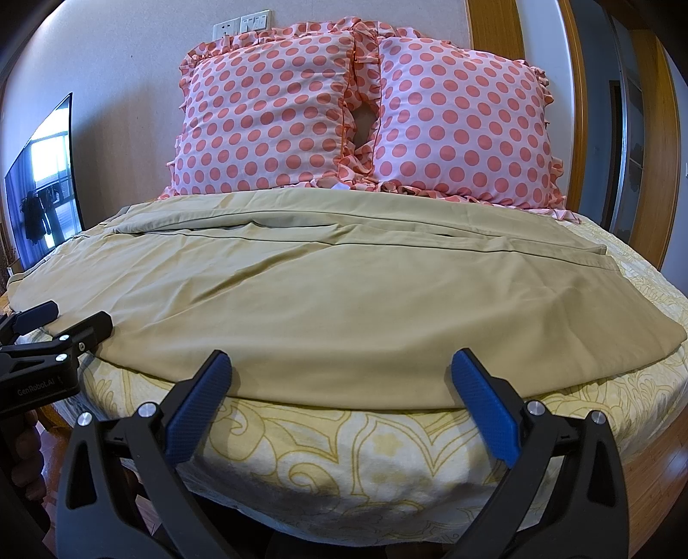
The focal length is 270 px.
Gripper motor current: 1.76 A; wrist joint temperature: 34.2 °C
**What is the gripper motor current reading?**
It is 1.76 A.

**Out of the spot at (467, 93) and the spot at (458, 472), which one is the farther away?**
the spot at (467, 93)

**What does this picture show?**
A pair of khaki pants lies across a bed with a patterned cover and two polka-dot pillows, seen from between the jaws of a gripper.

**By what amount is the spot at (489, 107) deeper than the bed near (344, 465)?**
about 28.4 centimeters

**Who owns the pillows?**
The photo can't tell me who owns them.

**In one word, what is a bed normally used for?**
Sleeping

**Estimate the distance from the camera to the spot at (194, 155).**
about 47.1 centimeters

